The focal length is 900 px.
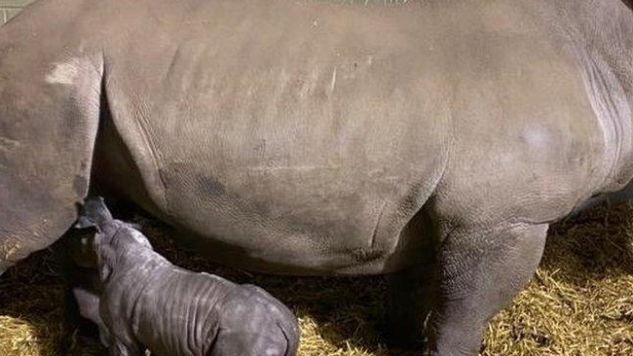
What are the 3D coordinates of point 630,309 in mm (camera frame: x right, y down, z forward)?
(1469, 617, 4149)

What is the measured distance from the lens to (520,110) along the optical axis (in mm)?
3076

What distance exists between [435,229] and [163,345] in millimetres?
1014

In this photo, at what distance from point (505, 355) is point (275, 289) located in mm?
1258

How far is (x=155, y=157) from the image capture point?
316 centimetres

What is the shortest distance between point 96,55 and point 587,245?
3054mm

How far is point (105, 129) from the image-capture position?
3202mm

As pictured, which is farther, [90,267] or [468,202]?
[90,267]

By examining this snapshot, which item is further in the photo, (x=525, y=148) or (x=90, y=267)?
(x=90, y=267)

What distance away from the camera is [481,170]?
3.03 meters

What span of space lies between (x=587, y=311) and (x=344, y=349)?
122 cm

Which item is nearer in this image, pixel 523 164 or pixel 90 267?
pixel 523 164

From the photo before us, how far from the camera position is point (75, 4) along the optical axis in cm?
333

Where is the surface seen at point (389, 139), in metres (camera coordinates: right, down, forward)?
(0.25, -0.13, 3.08)

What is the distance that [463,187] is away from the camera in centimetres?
304

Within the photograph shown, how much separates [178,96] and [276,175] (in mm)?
427

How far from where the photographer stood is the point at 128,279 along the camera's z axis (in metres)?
3.11

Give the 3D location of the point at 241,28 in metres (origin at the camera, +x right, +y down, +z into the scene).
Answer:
(-0.27, -0.53, 3.25)

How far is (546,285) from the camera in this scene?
4.39m

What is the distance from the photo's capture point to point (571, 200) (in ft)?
10.4

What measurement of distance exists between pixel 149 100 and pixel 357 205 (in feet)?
2.62
